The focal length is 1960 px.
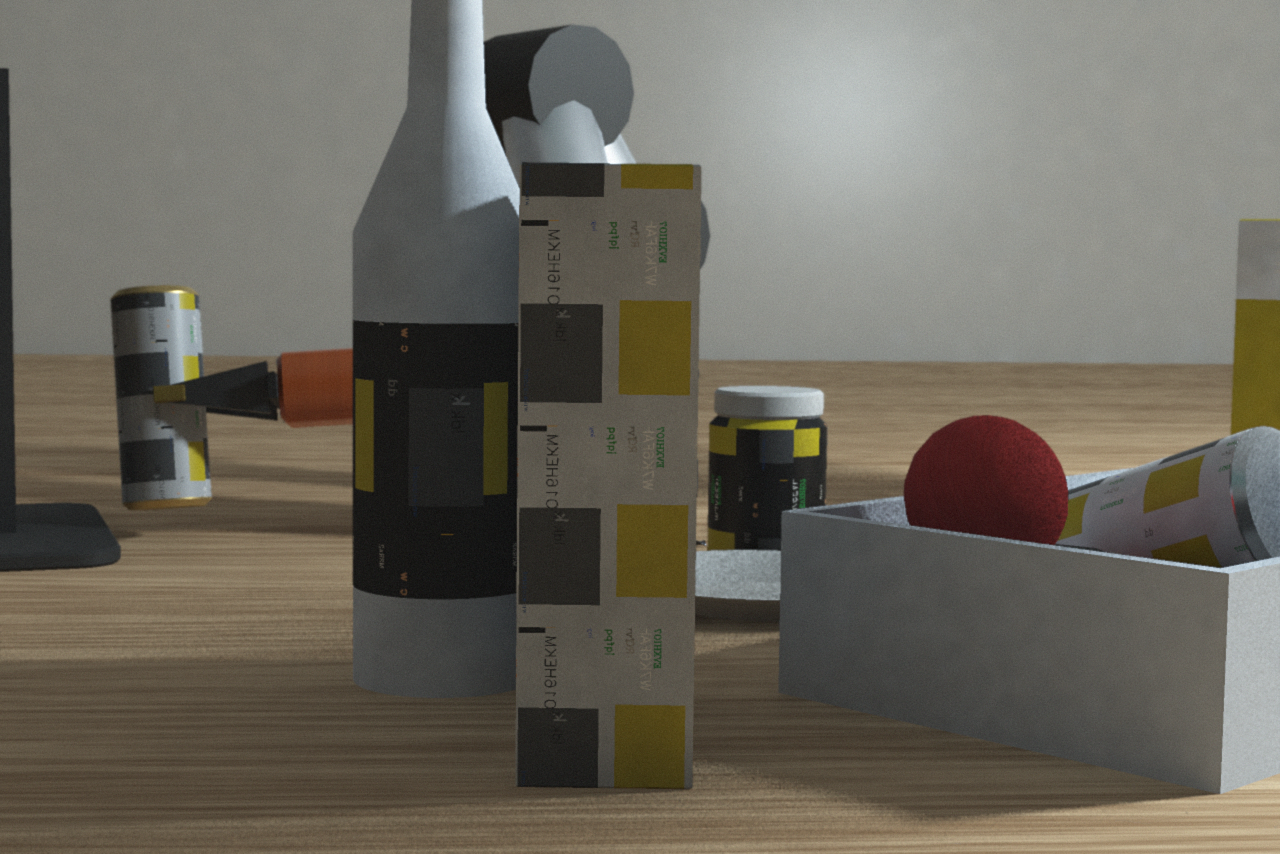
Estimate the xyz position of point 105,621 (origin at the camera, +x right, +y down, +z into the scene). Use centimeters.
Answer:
(-25.6, 9.3, 93.5)

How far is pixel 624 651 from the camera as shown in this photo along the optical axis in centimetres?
65.0

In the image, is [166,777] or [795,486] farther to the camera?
[795,486]

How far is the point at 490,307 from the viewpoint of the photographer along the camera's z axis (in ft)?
2.547

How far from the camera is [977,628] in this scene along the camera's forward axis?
72.7 centimetres

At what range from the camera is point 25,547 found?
109.5cm

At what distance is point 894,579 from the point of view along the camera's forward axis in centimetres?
75.4

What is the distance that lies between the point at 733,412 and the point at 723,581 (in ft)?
0.352

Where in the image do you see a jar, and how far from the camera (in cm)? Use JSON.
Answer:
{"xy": [763, 463], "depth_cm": 109.1}

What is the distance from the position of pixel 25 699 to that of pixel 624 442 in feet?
0.949

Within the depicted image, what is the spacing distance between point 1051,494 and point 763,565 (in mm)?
307

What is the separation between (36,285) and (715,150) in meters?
1.138

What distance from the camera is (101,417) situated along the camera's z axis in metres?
2.043

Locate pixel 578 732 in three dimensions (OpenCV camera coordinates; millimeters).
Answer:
(-21, 102, 653)

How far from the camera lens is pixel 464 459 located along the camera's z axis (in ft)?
2.549

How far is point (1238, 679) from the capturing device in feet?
2.166

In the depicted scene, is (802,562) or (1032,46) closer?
(802,562)

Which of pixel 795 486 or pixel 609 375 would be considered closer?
pixel 609 375
